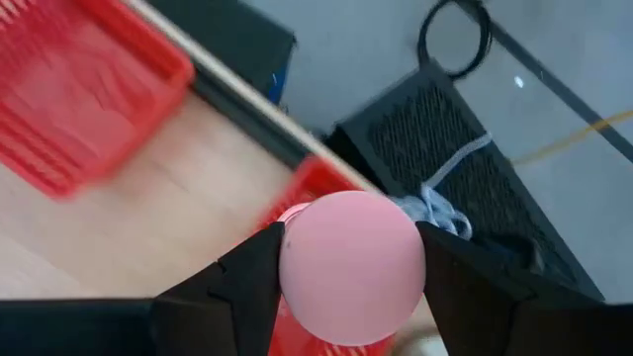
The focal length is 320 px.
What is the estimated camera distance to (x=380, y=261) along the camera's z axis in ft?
0.303

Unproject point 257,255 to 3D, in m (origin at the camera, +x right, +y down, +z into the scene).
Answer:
(-0.015, 0.019, 0.078)

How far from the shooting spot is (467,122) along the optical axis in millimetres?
640

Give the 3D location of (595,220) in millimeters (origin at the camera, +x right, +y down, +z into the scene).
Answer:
(1228, 182, 1408)

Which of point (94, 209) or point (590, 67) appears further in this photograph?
point (590, 67)

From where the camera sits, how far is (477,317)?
0.070 m

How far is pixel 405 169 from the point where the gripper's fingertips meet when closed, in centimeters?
51.6

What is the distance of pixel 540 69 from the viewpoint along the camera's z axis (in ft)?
4.679

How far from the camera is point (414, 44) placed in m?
1.286

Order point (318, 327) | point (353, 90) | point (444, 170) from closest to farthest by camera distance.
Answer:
point (318, 327)
point (444, 170)
point (353, 90)

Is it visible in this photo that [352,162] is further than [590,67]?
No

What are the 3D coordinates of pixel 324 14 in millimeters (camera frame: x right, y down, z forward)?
(24, -633, 1229)

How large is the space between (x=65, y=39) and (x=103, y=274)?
176 mm

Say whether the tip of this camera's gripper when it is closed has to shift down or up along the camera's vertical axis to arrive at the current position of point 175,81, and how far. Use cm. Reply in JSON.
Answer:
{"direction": "up", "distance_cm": 7.9}

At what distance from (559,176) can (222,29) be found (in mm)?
1494

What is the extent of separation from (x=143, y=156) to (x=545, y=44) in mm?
1762

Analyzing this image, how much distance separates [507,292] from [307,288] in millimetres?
50

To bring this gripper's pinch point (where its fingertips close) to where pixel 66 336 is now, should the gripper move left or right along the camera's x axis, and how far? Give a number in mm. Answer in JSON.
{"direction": "left", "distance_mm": 39}

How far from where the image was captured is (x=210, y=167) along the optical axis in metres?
0.251

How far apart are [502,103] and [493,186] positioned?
3.026 feet

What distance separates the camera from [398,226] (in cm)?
9.5

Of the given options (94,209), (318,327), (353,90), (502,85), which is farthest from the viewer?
(502,85)

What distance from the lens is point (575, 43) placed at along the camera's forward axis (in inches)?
57.82

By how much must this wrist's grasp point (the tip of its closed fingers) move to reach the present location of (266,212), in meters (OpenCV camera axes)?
(-0.052, 0.008, 0.147)

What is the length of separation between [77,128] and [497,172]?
0.674m

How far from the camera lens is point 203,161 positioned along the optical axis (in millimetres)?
250

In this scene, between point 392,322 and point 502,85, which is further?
point 502,85
